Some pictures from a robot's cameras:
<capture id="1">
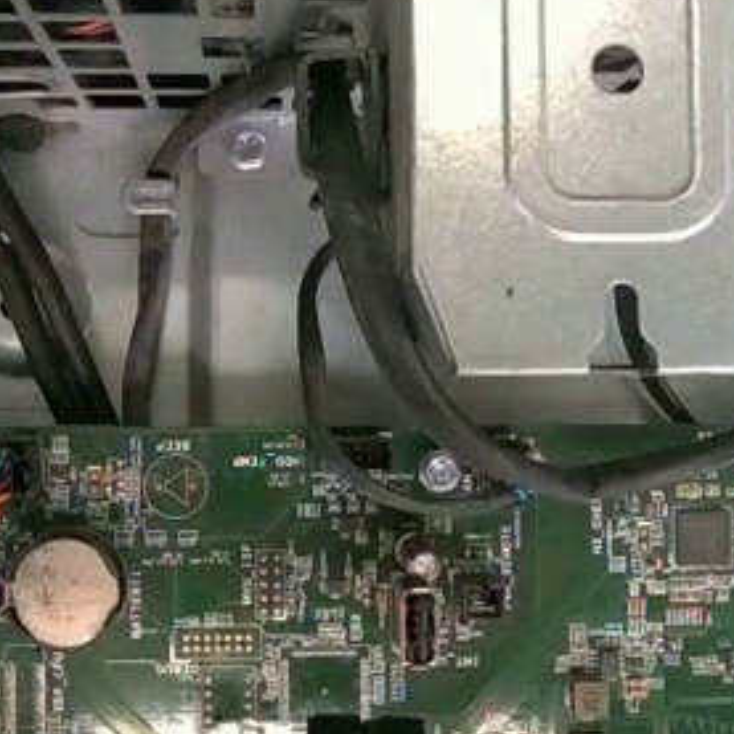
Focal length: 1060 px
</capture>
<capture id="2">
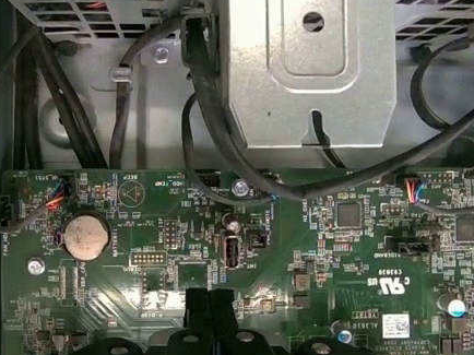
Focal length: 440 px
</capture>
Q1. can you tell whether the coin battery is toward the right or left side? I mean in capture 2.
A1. Left

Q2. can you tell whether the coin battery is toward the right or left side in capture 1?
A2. Left

